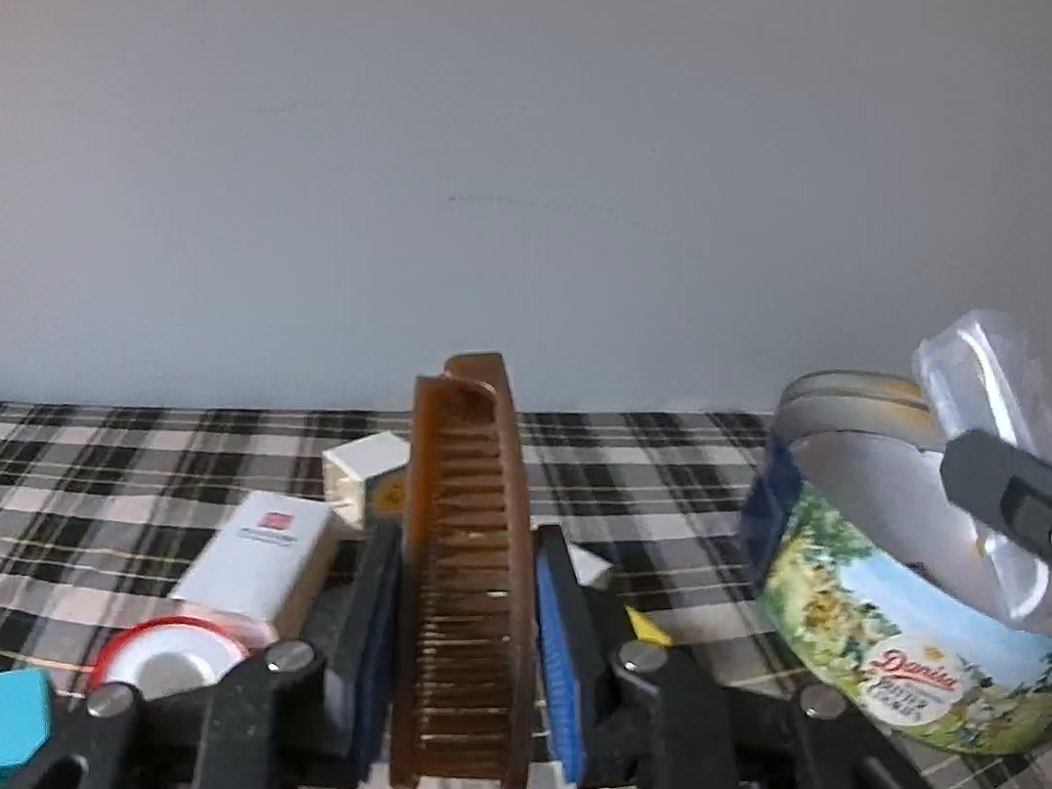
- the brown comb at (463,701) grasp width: 0.025 m
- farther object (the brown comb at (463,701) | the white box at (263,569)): The white box
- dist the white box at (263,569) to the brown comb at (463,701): 0.133 m
